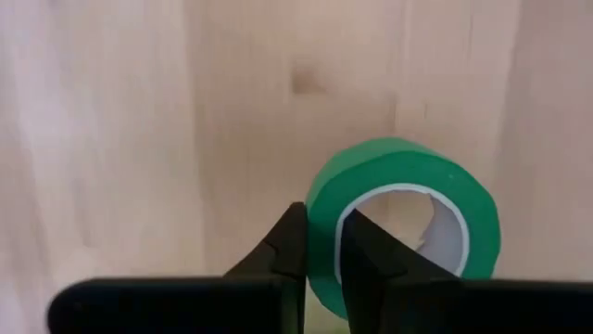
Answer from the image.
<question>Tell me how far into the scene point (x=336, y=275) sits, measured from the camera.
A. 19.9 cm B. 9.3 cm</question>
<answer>B</answer>
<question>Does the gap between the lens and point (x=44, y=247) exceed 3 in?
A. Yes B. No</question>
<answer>A</answer>
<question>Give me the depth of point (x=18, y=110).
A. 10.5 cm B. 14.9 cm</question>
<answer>B</answer>
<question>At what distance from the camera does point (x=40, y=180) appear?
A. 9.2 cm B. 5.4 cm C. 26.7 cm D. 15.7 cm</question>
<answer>D</answer>
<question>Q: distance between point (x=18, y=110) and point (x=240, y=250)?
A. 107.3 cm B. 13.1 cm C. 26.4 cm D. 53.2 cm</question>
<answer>B</answer>
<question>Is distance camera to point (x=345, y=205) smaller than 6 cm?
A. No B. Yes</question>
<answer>A</answer>
